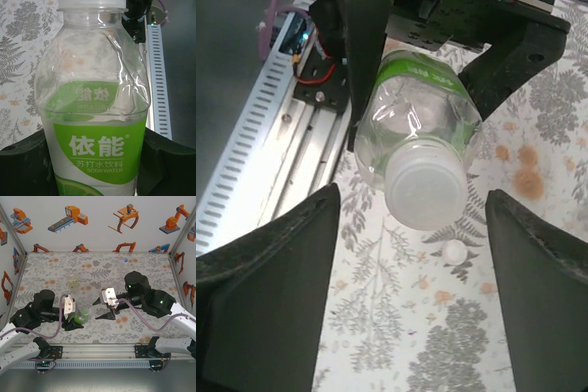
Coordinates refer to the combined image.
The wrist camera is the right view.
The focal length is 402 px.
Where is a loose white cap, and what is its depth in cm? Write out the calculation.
Location: (453, 254)
Opposite edges: (441, 252), (468, 252)
Size in pixels = 468 - 441 = 27 px
Real size ~ 3.4 cm
Distance from the camera = focal length * real size / size in pixels = 402 * 3.4 / 27 = 50.6 cm
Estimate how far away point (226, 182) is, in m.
0.47
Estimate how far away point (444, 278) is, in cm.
48.2
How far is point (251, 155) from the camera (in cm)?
48.5
